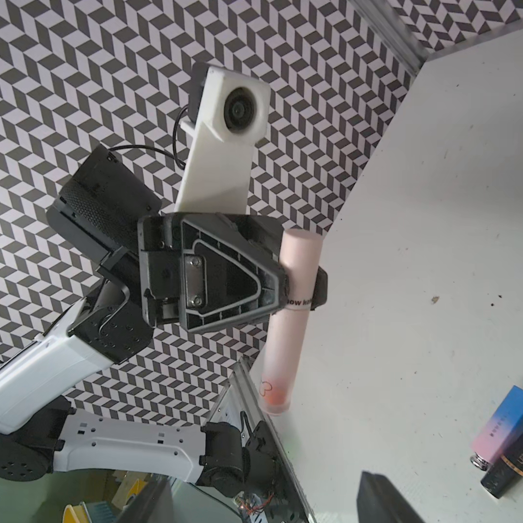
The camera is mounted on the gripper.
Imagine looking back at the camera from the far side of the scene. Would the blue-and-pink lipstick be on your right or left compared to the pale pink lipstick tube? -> Left
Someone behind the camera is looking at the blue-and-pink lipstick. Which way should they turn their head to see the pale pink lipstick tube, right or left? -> Left
